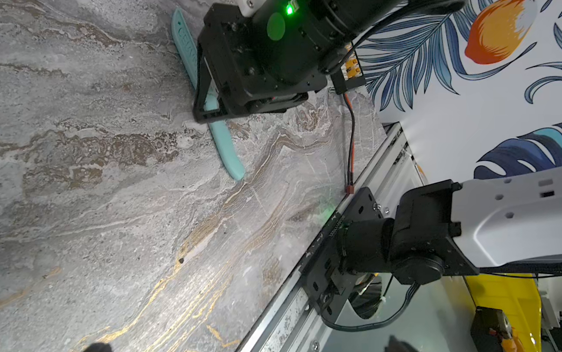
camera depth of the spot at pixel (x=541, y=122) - 50 cm
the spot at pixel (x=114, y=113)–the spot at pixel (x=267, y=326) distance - 24 cm
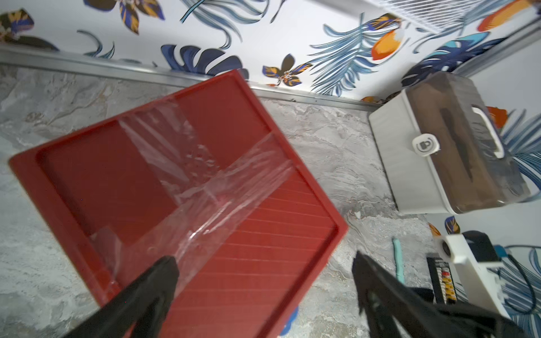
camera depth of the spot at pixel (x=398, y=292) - 7 cm
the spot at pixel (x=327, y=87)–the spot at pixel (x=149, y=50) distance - 47 cm
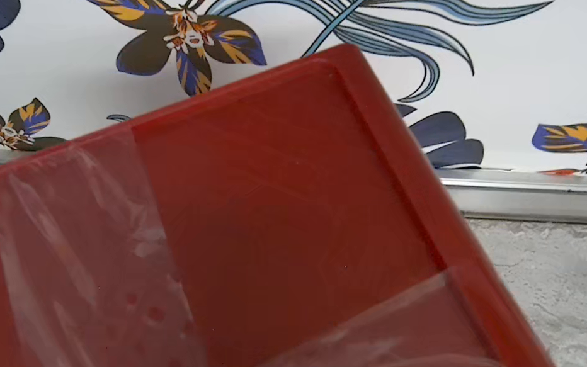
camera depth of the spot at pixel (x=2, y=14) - 27 cm
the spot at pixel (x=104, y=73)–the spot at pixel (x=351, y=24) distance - 18 cm
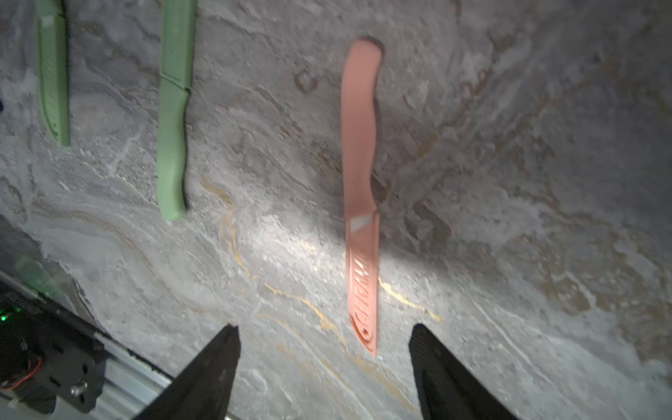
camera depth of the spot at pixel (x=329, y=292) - 16 cm
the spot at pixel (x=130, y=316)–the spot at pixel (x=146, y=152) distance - 14 cm
